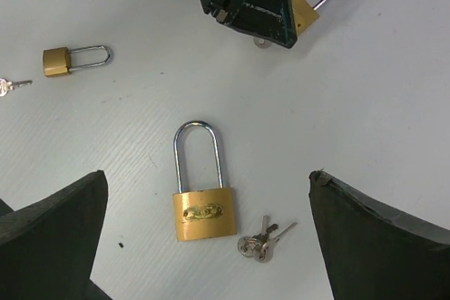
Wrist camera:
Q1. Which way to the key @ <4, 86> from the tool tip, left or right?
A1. Pretty sure it's left.

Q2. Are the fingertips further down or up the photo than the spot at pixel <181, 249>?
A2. In the photo, the fingertips appear further up.

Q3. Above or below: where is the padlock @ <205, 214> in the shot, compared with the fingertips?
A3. The padlock @ <205, 214> appears below the fingertips in the shot.

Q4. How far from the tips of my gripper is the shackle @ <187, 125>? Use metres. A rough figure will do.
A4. Estimated at 0.21 meters.

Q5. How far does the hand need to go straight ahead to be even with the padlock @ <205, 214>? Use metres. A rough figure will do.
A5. That'd be 0.07 meters.

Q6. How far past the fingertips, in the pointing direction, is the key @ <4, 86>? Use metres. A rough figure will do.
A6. 0.21 meters from the fingertips.

